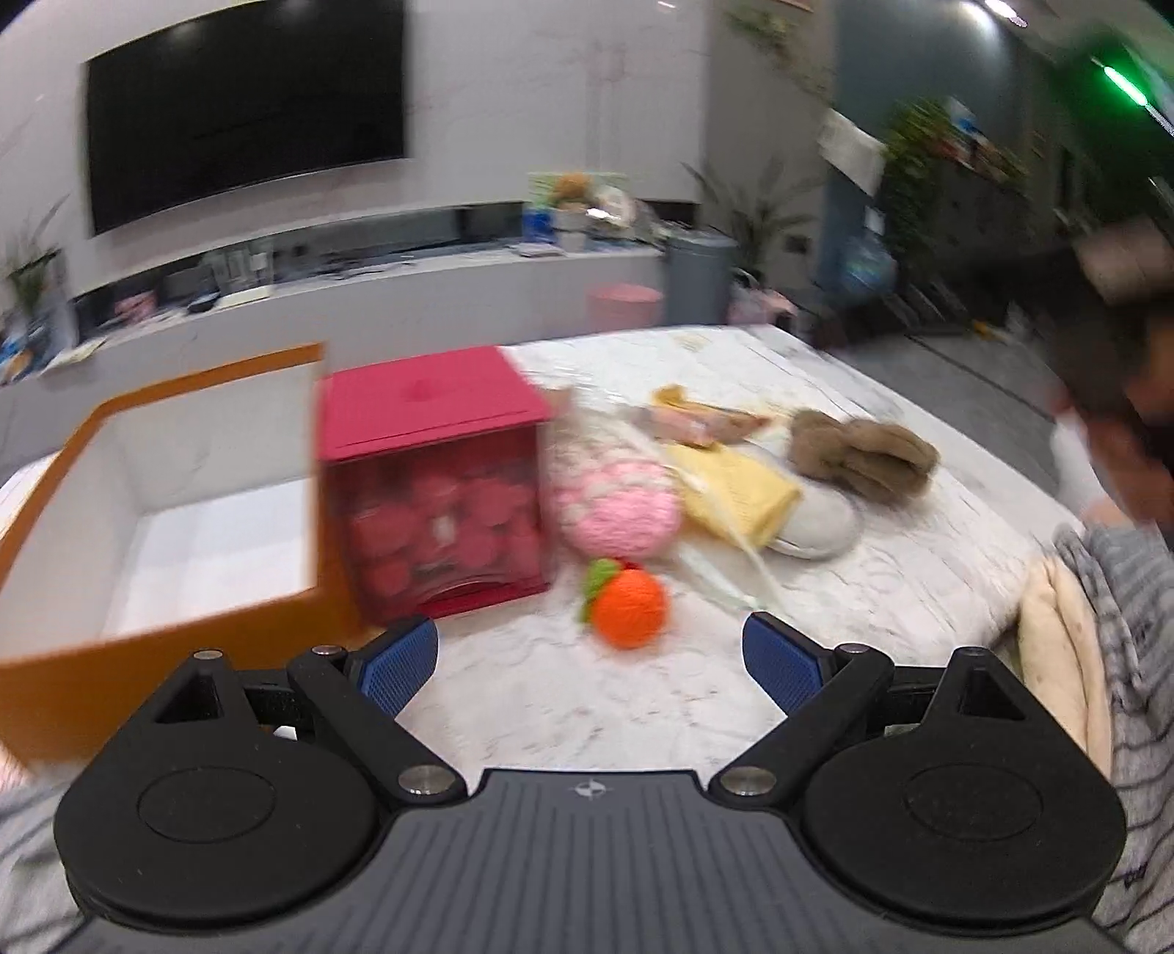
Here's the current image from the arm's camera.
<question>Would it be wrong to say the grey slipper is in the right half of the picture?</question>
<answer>No.</answer>
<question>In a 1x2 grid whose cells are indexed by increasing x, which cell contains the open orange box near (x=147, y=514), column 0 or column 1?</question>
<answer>Column 0.</answer>
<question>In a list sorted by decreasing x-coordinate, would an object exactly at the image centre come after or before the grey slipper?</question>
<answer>After.</answer>
